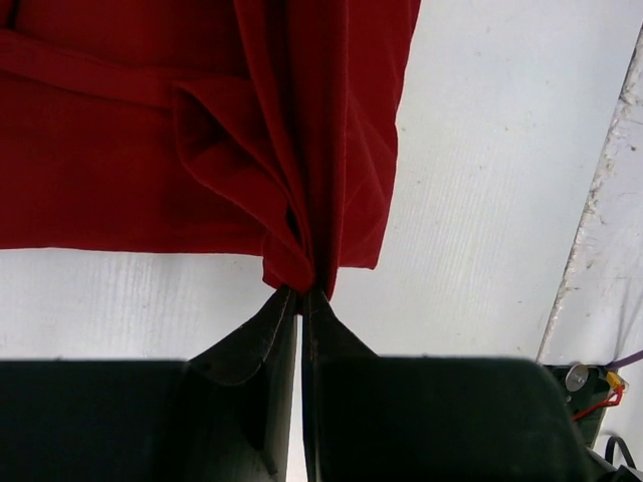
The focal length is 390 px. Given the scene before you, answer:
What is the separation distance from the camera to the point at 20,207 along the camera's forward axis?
0.201m

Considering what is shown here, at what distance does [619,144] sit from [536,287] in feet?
0.469

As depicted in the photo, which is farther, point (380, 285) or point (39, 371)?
point (380, 285)

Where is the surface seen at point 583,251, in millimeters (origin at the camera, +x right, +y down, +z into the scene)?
(244, 4, 357)

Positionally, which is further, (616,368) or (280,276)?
(616,368)

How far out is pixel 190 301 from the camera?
0.842 ft

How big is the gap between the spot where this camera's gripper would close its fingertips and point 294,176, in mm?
46

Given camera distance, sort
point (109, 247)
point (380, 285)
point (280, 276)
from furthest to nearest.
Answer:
point (380, 285) > point (109, 247) > point (280, 276)

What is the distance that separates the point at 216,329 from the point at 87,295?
0.268 ft

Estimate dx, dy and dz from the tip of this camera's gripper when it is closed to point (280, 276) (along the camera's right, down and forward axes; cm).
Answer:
(-0.8, -0.6, -0.5)

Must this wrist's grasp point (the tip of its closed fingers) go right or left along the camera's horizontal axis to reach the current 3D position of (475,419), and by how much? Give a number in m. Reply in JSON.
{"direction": "right", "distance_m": 0.019}

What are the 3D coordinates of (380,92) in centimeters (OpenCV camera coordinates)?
(3.6, -8.9, 22.4)

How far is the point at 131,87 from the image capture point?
0.202m

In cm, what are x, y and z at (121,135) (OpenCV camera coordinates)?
(-10.5, -6.0, 20.8)

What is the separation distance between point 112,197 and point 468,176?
0.805 feet

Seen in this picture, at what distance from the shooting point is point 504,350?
0.361 meters

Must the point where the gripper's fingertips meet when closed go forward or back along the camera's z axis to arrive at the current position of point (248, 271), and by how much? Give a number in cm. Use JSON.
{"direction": "forward", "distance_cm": 11.4}

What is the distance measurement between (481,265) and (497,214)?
44mm

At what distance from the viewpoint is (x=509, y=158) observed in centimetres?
30.7

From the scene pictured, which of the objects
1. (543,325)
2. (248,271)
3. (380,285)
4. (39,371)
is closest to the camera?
(39,371)

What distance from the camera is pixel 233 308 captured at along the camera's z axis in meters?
0.267

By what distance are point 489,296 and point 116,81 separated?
0.313 metres

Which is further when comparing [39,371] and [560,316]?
[560,316]

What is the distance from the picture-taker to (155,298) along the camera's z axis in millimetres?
249

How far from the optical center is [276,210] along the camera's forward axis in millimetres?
158

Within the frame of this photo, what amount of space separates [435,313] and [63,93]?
11.42 inches

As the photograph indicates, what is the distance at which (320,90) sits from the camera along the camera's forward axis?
0.490 feet
